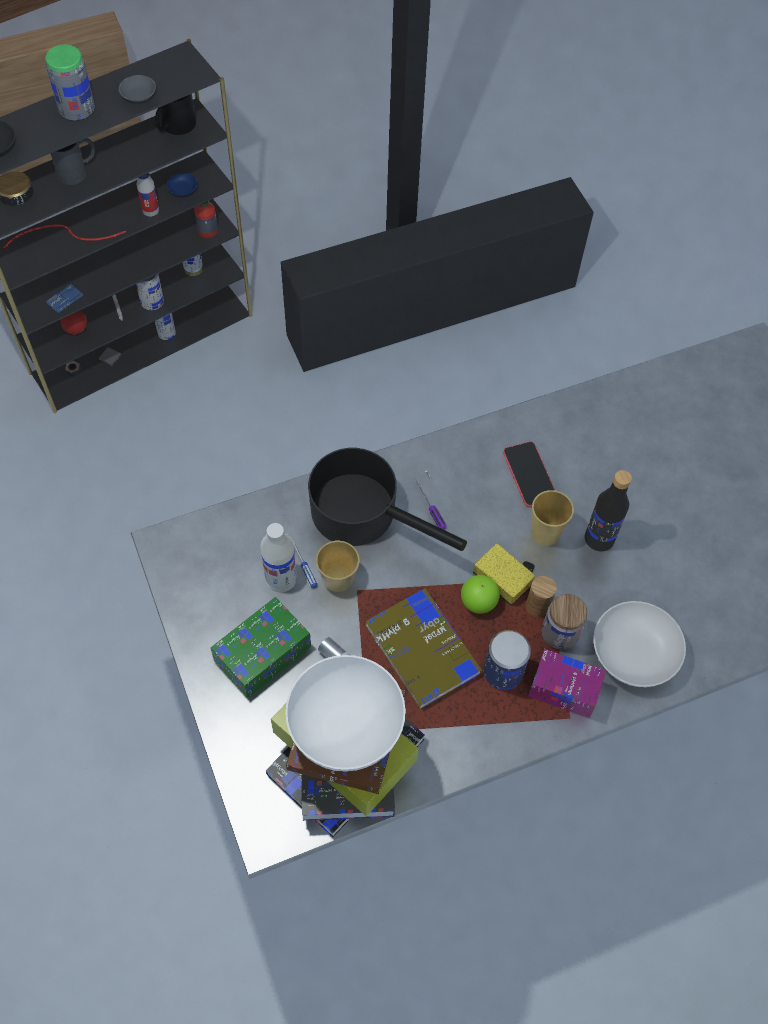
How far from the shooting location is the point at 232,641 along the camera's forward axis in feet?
6.934

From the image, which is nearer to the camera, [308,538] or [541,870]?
[308,538]

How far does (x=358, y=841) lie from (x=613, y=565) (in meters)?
0.984

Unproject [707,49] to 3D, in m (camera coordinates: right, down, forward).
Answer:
(1.154, -1.650, 4.176)

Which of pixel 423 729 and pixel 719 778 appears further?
pixel 719 778

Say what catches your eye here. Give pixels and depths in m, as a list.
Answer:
- bowl (639, 644): 2.190 m
- book (423, 648): 2.156 m

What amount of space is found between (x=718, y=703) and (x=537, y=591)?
1.050 meters

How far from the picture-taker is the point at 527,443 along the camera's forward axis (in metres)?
2.400

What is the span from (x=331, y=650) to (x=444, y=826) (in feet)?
2.822

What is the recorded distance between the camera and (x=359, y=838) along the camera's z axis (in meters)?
2.781

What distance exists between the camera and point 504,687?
6.982ft

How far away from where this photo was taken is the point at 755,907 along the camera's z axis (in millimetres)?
2722

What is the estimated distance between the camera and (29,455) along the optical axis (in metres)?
3.283

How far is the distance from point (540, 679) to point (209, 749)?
602 millimetres

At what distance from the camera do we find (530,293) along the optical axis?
3.555 m

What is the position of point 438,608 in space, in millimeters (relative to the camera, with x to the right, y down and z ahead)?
(102, 181, 2196)

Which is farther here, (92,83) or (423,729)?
(92,83)

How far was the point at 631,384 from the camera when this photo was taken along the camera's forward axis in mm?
2488
